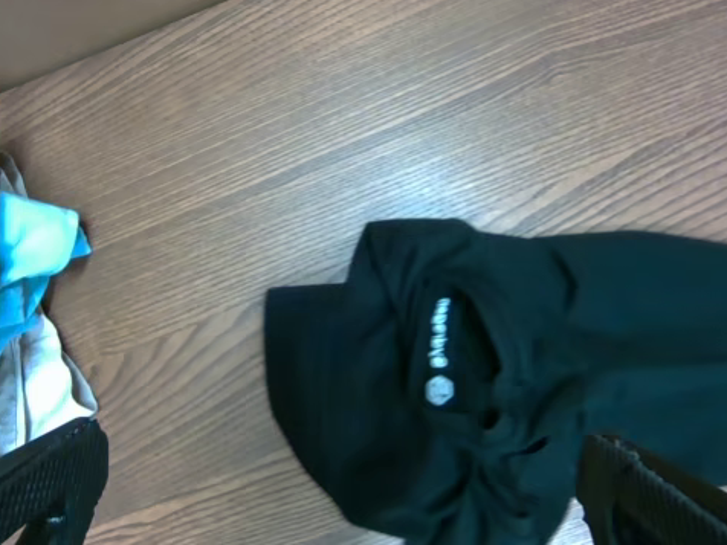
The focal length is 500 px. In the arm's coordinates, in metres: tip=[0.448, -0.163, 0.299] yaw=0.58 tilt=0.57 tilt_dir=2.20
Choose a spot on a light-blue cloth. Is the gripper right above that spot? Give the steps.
Light-blue cloth: at (32, 232)
Where the gripper would land: (353, 356)
Offset right in the picture ≈ -0.237 m
Offset up in the picture ≈ 0.089 m
Picture right, in the arm's axes = (cos(yaw), sin(yaw)) = (cos(0.58), sin(0.58)) = (0.836, 0.548)
Picture up, in the arm's axes = (-sin(yaw), cos(yaw)) = (-0.548, 0.836)
Move = offset right × picture right + offset up × picture up = -0.237 × (0.836, 0.548) + 0.089 × (-0.548, 0.836) = (-0.247, -0.055) m
New position = tip + move = (0.448, -0.163) + (-0.247, -0.055) = (0.201, -0.218) m
Distance to move = √((-0.247)² + (-0.055)²) = 0.253 m
Lined up (within 0.02 m)? 0.253 ≥ 0.02, so no
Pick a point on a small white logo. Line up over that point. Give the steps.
Small white logo: at (440, 390)
Where the gripper would land: (353, 356)
Offset right in the picture ≈ 0.064 m
Offset up in the picture ≈ -0.021 m
Picture right, in the arm's axes = (cos(yaw), sin(yaw)) = (cos(0.58), sin(0.58)) = (0.836, 0.548)
Picture up, in the arm's axes = (-sin(yaw), cos(yaw)) = (-0.548, 0.836)
Move = offset right × picture right + offset up × picture up = 0.064 × (0.836, 0.548) + (-0.021) × (-0.548, 0.836) = (0.065, 0.018) m
New position = tip + move = (0.448, -0.163) + (0.065, 0.018) = (0.513, -0.145) m
Distance to move = √(0.065² + 0.018²) = 0.067 m
Lined up before moving (within 0.02 m)? 0.067 ≥ 0.02, so no
